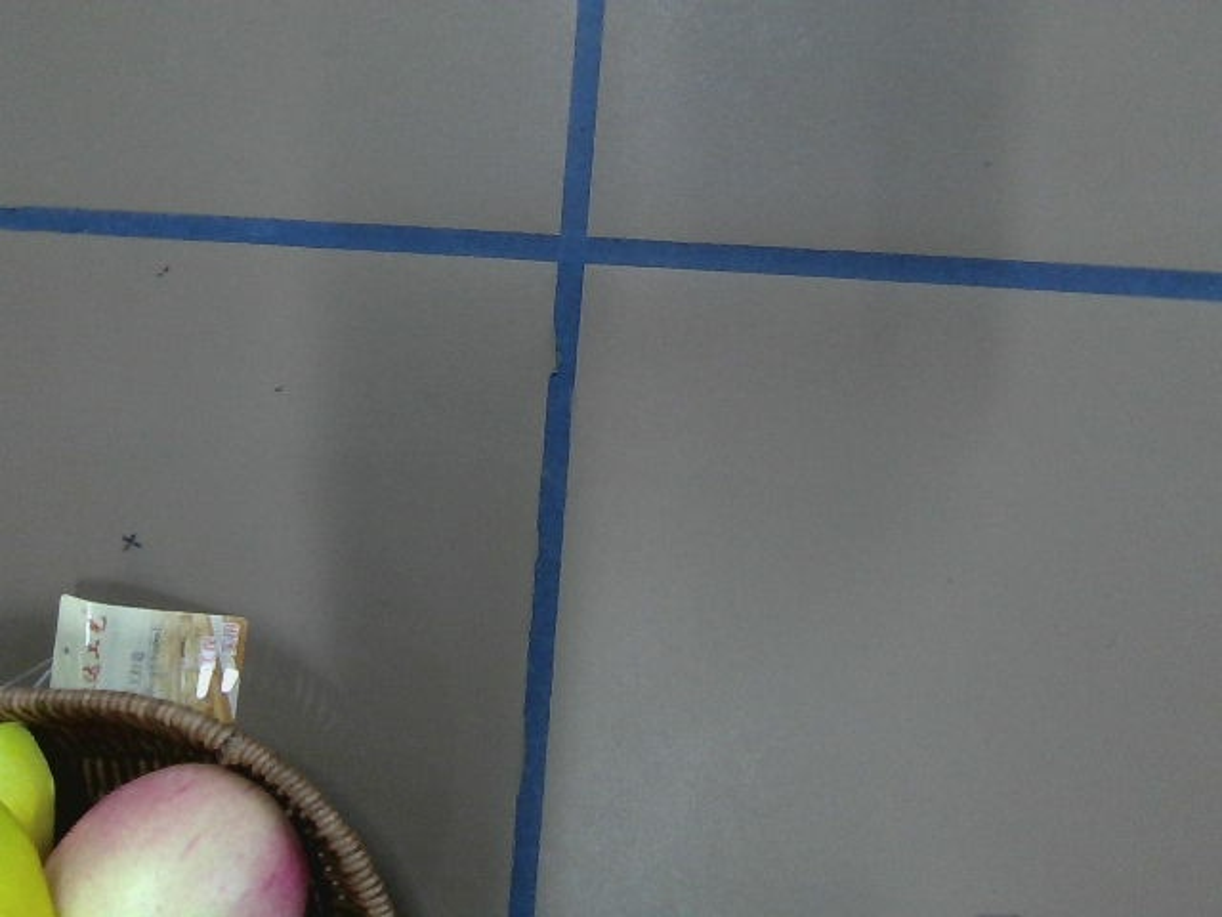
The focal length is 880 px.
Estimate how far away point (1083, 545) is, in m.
0.32
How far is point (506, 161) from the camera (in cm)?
33.1
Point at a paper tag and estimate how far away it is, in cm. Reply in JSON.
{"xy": [144, 652], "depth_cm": 33.8}
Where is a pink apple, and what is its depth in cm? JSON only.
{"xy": [182, 849], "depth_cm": 27.4}
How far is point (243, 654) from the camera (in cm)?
34.5
